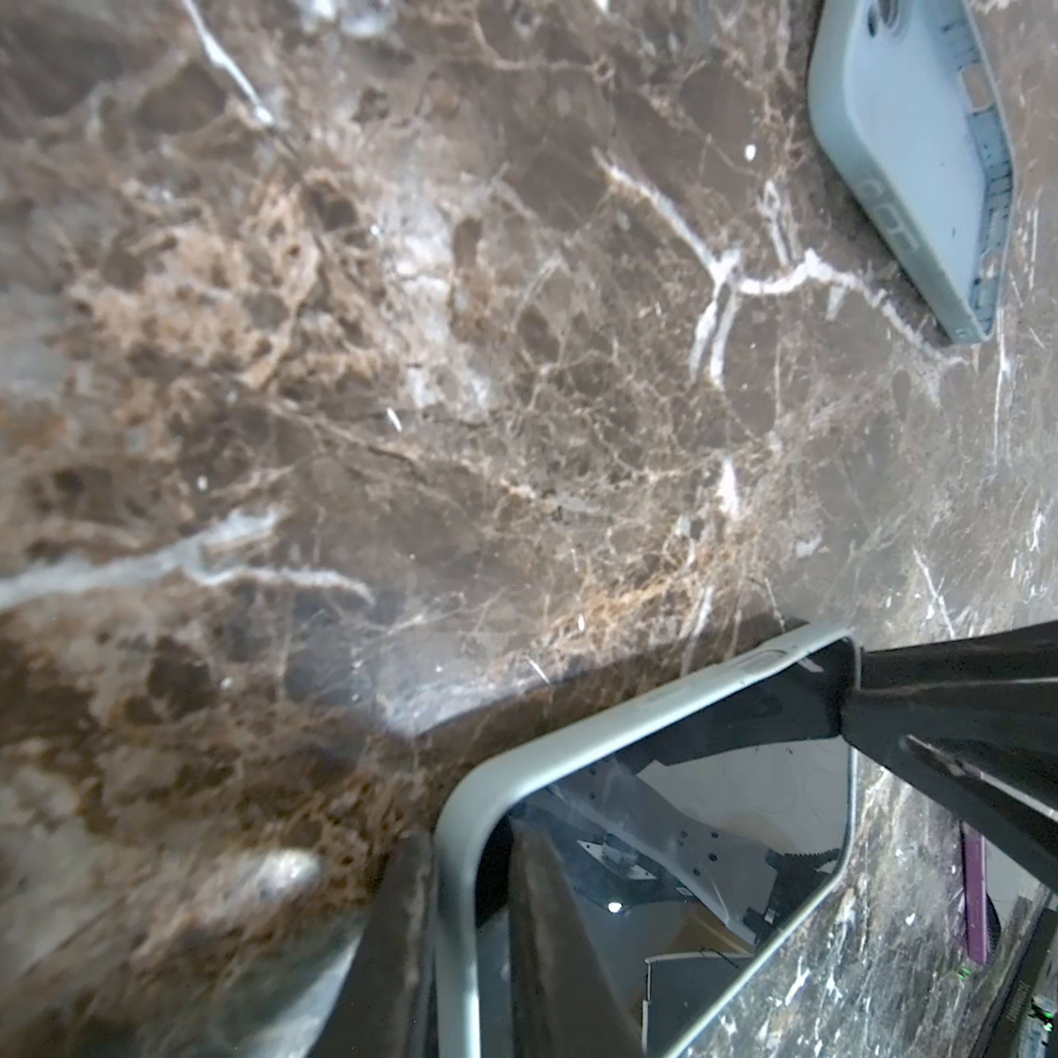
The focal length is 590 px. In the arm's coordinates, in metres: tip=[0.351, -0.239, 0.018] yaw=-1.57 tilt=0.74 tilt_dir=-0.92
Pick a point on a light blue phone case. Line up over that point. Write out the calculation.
Light blue phone case: pixel (905, 108)
Spot straight below the gripper: (466, 870)
Gap right in the image ≈ 0.172 m
Gap up in the image ≈ 0.172 m
Image right, in the arm's axes = (cos(yaw), sin(yaw)) = (cos(-1.57), sin(-1.57)) = (0.001, -1.000)
Image up, in the arm's axes = (-sin(yaw), cos(yaw)) = (1.000, 0.001)
Move = gap right × image right + gap up × image up = 0.172 × (0.001, -1.000) + 0.172 × (1.000, 0.001) = (0.172, -0.172) m
Target = tip + move = (0.351, -0.239) + (0.172, -0.172) = (0.523, -0.411) m
Length of the move = √(0.172² + (-0.172)²) = 0.243 m
Lined up to begin with (within 0.02 m)? 0.243 ≥ 0.02, so no
